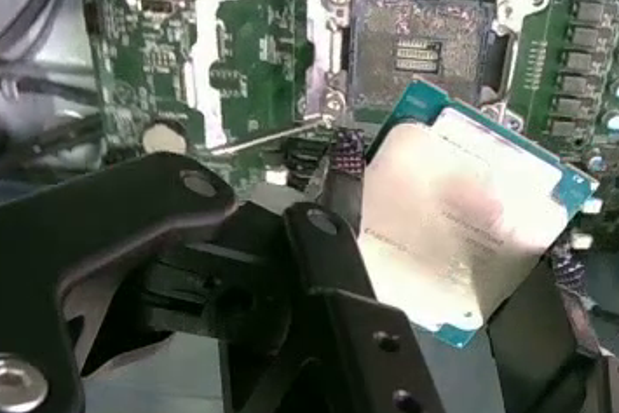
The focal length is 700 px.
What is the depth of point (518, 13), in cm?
28.6
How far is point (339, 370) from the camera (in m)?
0.080
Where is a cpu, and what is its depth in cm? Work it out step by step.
Position in the image: (469, 204)
Opposite edges: (365, 167), (532, 268)
Size in pixels = √((532 - 365)² + (268 - 167)²) = 195 px
True size ≈ 4.3 cm
Distance = focal length × true size / size in pixels = 700 × 4.3 / 195 = 15.4 cm
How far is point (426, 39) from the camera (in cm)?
29.3
